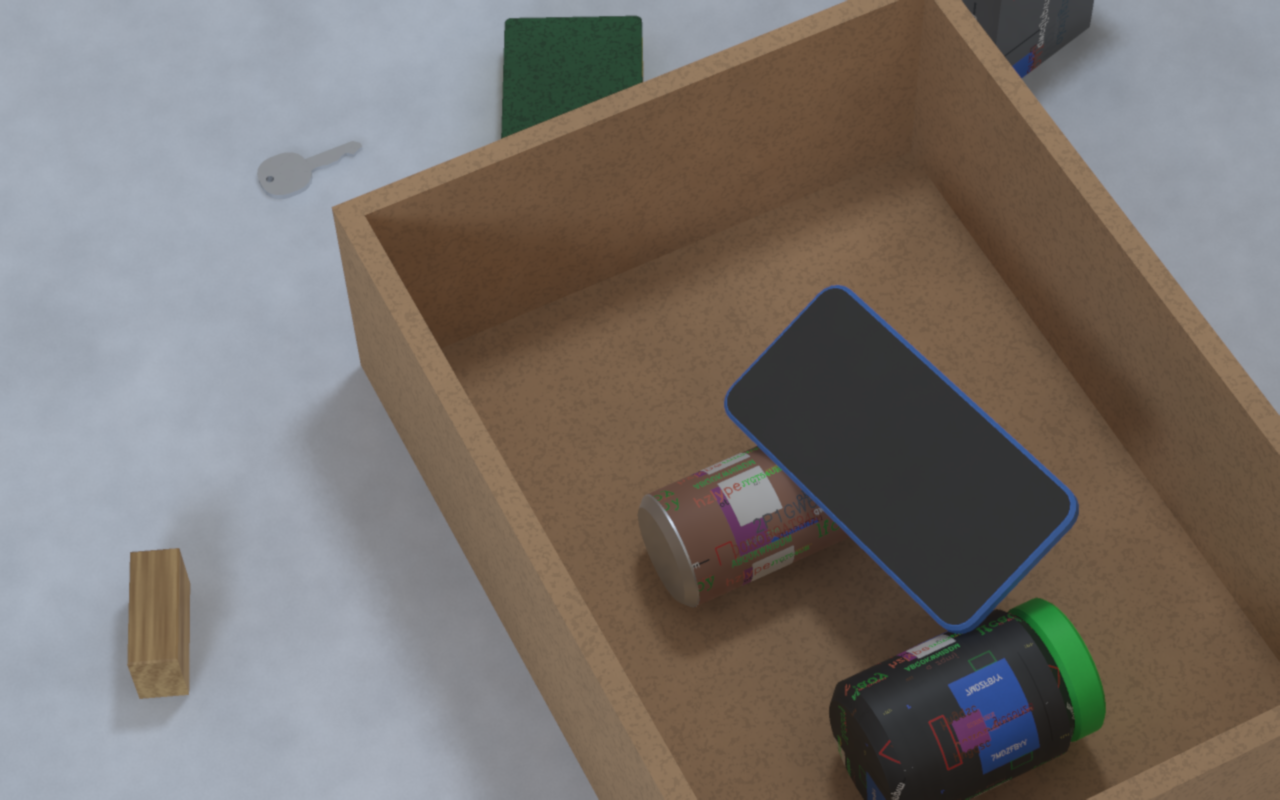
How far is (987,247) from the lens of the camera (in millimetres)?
1324

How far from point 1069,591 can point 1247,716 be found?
0.308 feet

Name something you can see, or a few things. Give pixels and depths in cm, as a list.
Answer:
- jar [968,707]: 112.4 cm
- key [298,169]: 136.9 cm

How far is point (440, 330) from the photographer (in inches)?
51.02

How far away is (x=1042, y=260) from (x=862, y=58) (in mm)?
125

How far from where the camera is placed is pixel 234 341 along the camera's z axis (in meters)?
1.316

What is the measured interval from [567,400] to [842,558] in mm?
150

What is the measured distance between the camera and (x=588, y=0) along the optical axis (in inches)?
56.32

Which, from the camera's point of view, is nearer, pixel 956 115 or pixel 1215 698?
pixel 1215 698

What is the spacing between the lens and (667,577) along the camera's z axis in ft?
3.990

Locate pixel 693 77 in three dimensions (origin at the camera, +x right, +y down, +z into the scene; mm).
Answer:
(24, -143, 1243)

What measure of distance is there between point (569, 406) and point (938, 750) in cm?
26.5

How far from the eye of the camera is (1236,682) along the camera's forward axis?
47.24 inches

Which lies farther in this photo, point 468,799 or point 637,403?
point 637,403

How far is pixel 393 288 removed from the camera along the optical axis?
118.2 cm

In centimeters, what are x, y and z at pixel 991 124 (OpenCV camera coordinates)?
(15.9, -12.4, 126.2)

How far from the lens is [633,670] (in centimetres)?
121.0
